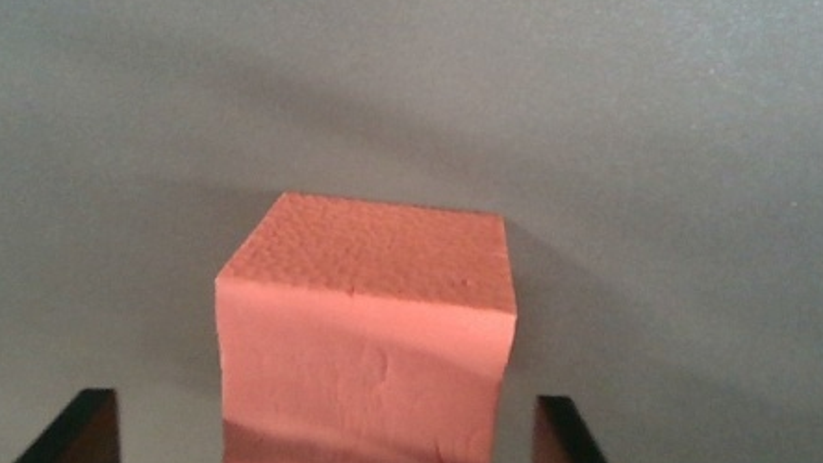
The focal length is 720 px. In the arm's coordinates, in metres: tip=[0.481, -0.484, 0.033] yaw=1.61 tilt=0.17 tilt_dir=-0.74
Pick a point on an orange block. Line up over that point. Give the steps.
Orange block: pixel (364, 380)
Going straight down, the gripper lands at: (327, 436)
Gap right in the image ~ 0.012 m
Gap up in the image ~ 0.025 m
Image right, in the arm's axes = (cos(yaw), sin(yaw)) = (cos(1.61), sin(1.61)) = (-0.039, 0.999)
Image up, in the arm's axes = (-sin(yaw), cos(yaw)) = (-0.999, -0.039)
Move = gap right * image right + gap up * image up = 0.012 * (-0.039, 0.999) + 0.025 * (-0.999, -0.039) = (-0.025, 0.011) m
New position = tip + move = (0.481, -0.484) + (-0.025, 0.011) = (0.456, -0.473) m
Length of the move = sqrt((-0.025)**2 + 0.011**2) = 0.027 m
Lined up to begin with (within 0.02 m)? 0.027 >= 0.02, so no
